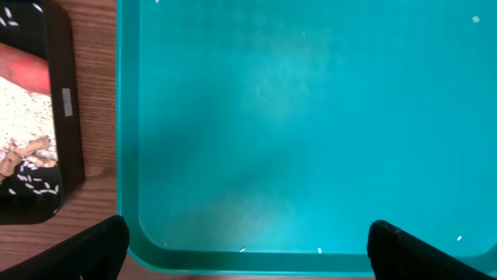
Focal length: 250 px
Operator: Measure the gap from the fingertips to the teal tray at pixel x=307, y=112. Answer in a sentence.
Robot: The Euclidean distance from the gripper fingertips to the teal tray at pixel x=307, y=112 is 165 millimeters.
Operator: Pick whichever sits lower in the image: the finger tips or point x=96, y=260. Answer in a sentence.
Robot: Point x=96, y=260 is lower in the image.
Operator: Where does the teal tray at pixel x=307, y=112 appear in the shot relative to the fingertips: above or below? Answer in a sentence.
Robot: In the shot, the teal tray at pixel x=307, y=112 is above the fingertips.
